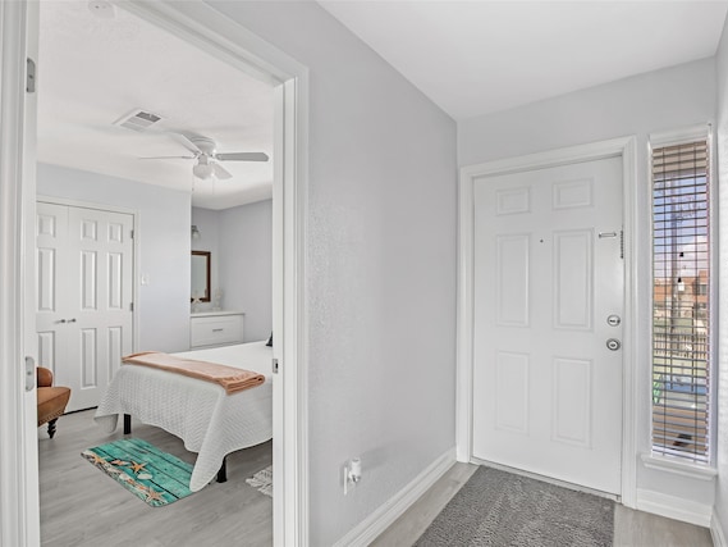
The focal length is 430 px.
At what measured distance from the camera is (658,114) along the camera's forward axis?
7.89ft

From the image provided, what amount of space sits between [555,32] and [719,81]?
86cm

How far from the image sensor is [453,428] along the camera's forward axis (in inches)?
118

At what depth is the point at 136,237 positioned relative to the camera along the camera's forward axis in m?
4.53

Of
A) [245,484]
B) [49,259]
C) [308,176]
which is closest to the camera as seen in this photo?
[308,176]

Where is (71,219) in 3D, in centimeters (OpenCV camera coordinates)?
(-287, -53, 406)

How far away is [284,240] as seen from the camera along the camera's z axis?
1683 mm

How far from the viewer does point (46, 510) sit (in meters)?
2.29

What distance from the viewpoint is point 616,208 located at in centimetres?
257

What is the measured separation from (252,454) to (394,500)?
4.35 feet

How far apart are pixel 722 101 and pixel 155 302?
4930 millimetres

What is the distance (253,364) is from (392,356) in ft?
5.10

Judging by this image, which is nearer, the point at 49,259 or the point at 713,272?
the point at 713,272

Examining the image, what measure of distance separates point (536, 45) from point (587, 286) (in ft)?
4.58

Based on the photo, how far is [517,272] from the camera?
2874 millimetres

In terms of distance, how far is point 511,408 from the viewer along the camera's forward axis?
2900mm

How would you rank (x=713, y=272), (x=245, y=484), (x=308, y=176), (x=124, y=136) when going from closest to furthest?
(x=308, y=176), (x=713, y=272), (x=245, y=484), (x=124, y=136)

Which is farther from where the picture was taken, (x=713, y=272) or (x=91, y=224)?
(x=91, y=224)

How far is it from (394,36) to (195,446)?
8.73 feet

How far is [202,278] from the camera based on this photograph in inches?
247

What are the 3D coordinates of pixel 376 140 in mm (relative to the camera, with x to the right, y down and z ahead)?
(63, -682, 2196)

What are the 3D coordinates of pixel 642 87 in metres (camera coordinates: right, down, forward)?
(1.55, -1.03, 2.45)

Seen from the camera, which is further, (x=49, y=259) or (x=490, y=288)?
(x=49, y=259)
